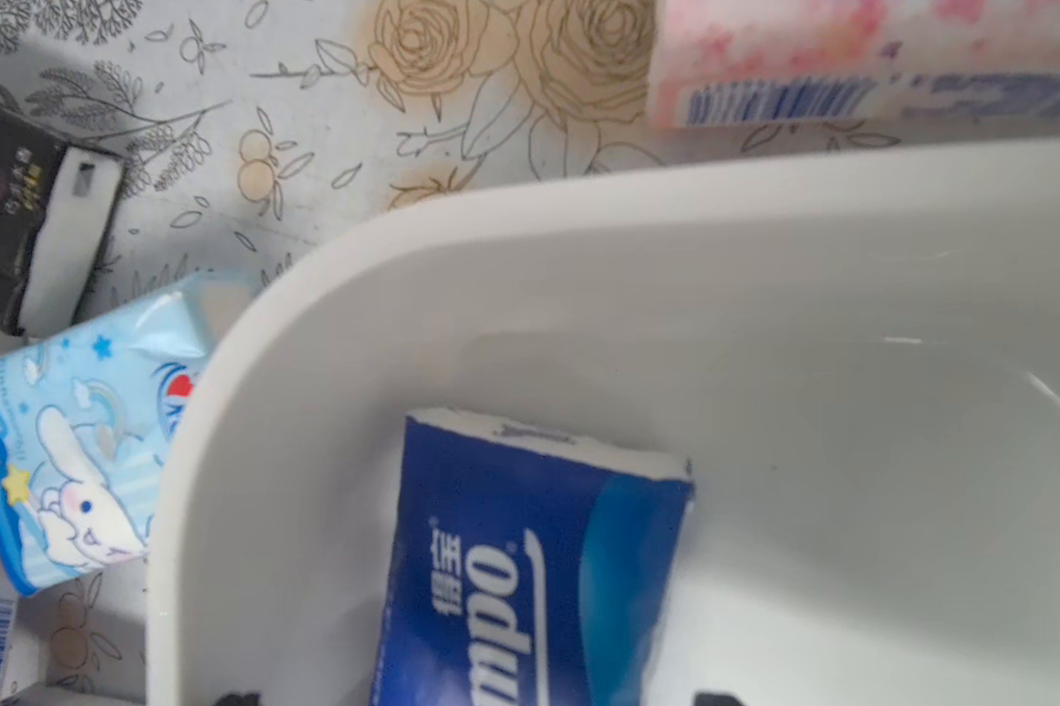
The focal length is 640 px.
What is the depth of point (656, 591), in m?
0.106
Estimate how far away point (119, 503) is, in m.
0.136
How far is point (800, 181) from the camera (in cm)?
6.8
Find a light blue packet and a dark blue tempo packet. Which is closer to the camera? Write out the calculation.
Light blue packet: at (67, 409), depth ~ 13.7 cm
Dark blue tempo packet: at (537, 521), depth ~ 10.6 cm
Comparison: 10.6 < 13.7
Answer: dark blue tempo packet
